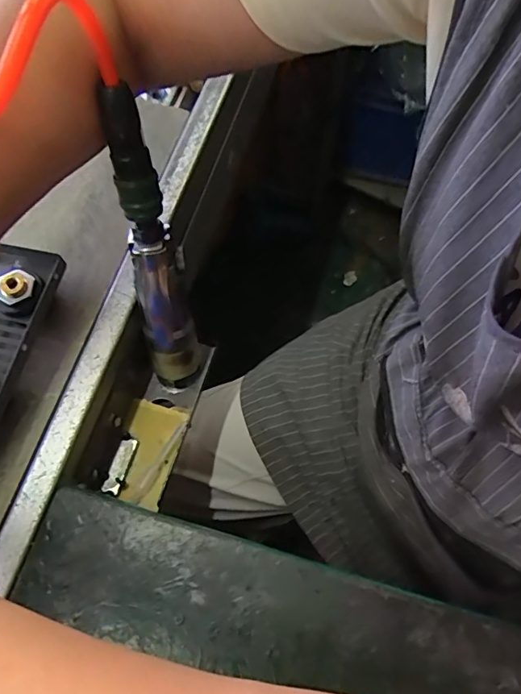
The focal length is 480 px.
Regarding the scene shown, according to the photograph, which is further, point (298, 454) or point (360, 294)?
point (360, 294)

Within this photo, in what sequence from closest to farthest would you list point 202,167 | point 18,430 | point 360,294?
1. point 18,430
2. point 202,167
3. point 360,294

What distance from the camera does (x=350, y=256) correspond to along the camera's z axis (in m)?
1.35

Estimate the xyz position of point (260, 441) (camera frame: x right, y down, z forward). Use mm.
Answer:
(0, 99, 479)

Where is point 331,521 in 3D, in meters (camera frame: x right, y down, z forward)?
(0.075, 0.185, 0.478)

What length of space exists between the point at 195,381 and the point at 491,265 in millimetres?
258

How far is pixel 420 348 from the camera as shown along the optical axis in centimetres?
38.5

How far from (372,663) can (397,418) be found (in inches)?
7.21

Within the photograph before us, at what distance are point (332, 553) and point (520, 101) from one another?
0.41 m

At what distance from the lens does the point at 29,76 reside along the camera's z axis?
0.713ft

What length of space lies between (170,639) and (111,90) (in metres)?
0.32

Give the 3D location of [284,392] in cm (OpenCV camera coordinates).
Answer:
(2.5, 5.0, 48.8)

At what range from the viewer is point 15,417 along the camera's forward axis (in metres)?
0.34

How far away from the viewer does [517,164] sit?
0.23m

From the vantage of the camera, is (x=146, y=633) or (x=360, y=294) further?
(x=360, y=294)

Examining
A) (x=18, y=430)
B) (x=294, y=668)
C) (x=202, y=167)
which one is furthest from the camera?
(x=202, y=167)

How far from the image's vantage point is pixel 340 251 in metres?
1.34

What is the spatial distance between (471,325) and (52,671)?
255mm

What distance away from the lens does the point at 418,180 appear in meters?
0.28

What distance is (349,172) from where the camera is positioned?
122.9 cm

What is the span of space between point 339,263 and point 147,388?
1004mm

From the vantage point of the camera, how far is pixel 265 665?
0.873 feet

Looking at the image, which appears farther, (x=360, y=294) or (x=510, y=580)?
(x=360, y=294)
